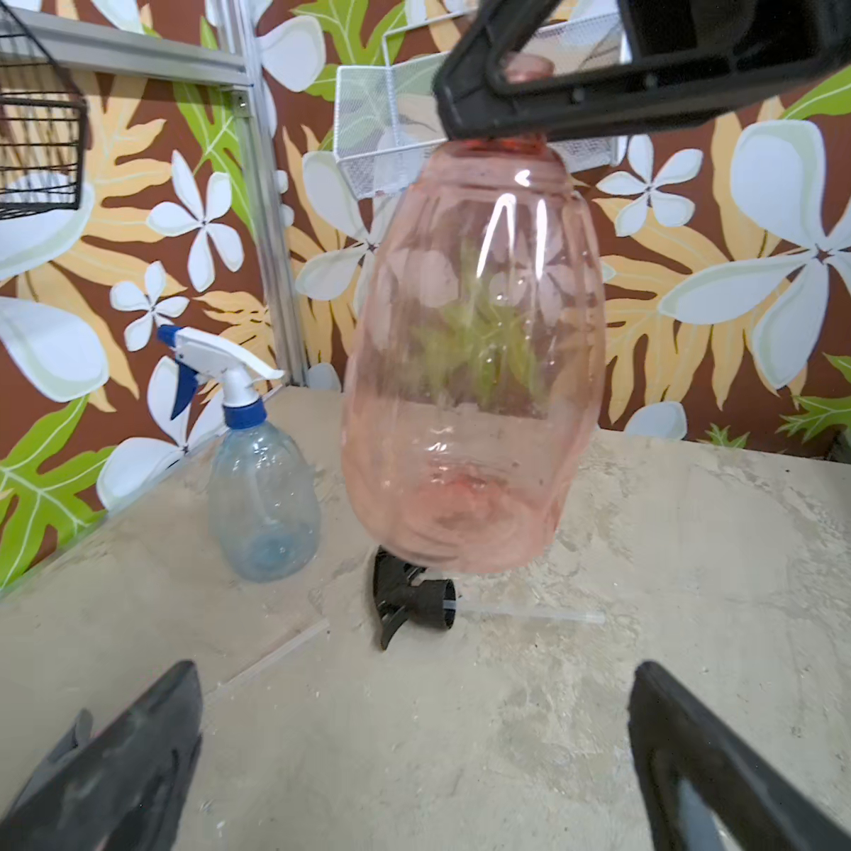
(1) Work out where to send the fingers, relative to themselves, to reach the translucent orange-red spray bottle.
Solution: Move the gripper 1.6 centimetres to the right, 4.4 centimetres up and 6.3 centimetres forward.
(2) Tell me the sideways distance I'd have to cover to line up with the black nozzle.
Solution: Close to 0.3 centimetres to the left.
(3) If the end effector travels 46 centimetres straight along where it's pointed, does it stop short of the black nozzle? Answer yes or no.
Solution: No.
